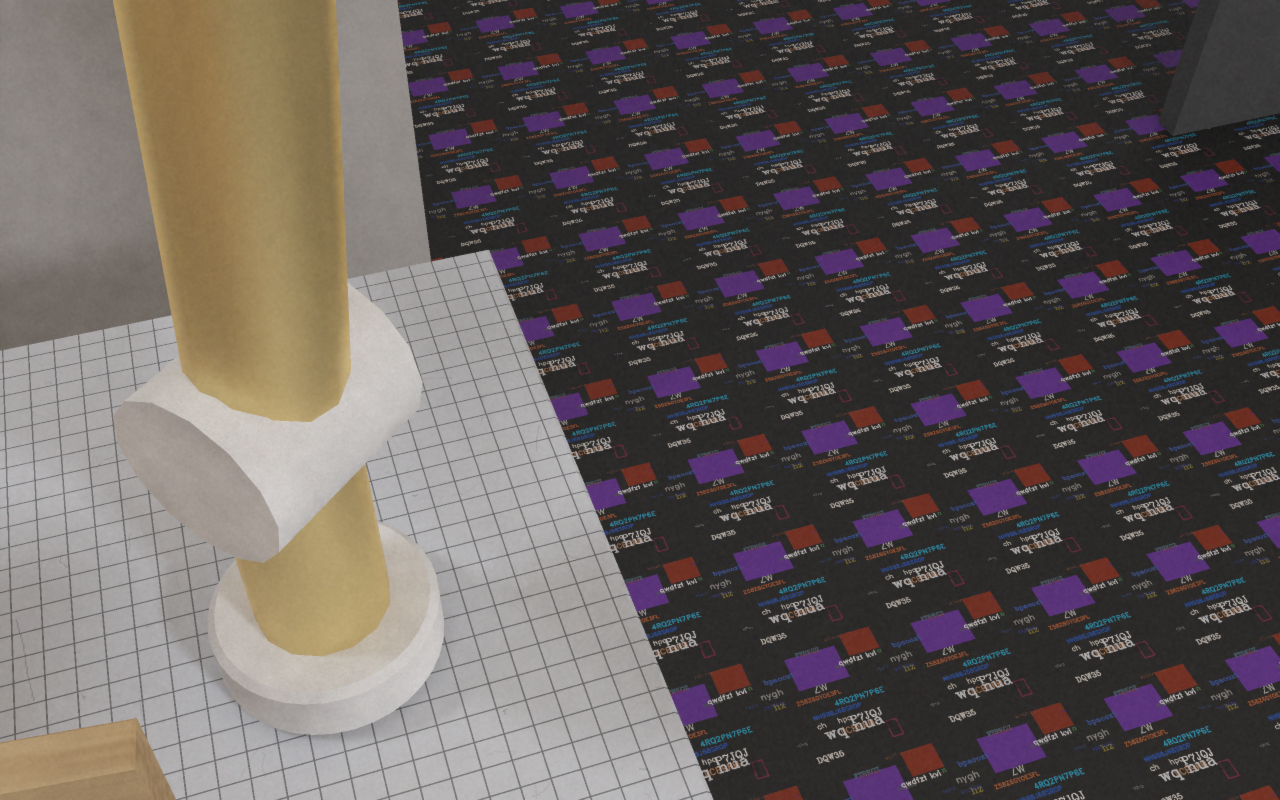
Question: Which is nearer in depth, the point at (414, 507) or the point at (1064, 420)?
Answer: The point at (414, 507).

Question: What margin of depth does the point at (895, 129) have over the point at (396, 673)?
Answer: ~1.59 m.

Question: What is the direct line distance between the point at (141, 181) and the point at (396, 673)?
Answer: ~0.69 m.

